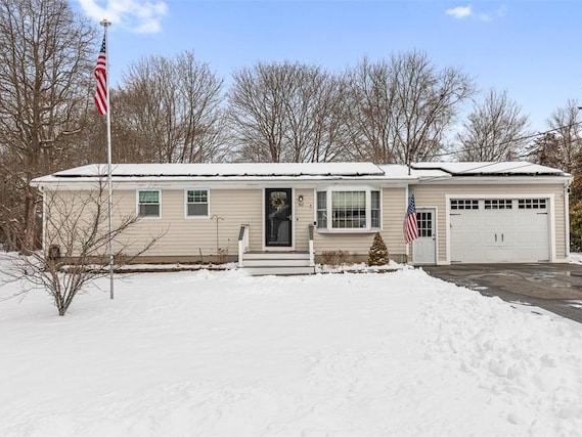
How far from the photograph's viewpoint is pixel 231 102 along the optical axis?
83.5ft

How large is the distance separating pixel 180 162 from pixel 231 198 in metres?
13.4

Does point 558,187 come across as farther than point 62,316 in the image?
Yes

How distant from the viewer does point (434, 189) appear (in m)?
13.4

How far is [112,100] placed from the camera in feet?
77.3

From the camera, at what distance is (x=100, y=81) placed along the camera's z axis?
832cm

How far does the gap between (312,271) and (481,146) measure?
69.3 ft

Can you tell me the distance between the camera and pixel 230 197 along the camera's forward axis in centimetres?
1295

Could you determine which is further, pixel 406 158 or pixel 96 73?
pixel 406 158

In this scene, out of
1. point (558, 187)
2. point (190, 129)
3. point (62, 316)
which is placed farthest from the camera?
point (190, 129)

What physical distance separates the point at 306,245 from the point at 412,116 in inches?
676

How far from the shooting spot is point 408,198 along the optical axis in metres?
12.9

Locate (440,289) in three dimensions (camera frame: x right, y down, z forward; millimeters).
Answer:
(3319, 1566, 8188)

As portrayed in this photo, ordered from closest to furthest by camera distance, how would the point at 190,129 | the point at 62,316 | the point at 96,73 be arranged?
the point at 62,316
the point at 96,73
the point at 190,129

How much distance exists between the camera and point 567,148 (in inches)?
1054

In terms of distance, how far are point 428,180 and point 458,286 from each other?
17.9ft

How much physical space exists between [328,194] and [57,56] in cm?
1529

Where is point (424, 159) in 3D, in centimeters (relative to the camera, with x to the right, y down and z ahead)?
(936, -414, 2577)

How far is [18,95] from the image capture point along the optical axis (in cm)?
1761

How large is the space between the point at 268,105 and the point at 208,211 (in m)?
14.1

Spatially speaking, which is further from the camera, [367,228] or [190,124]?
[190,124]

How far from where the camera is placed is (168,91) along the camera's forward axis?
24.2m

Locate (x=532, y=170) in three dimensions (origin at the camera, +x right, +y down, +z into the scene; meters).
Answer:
(8.86, -1.77, 13.43)
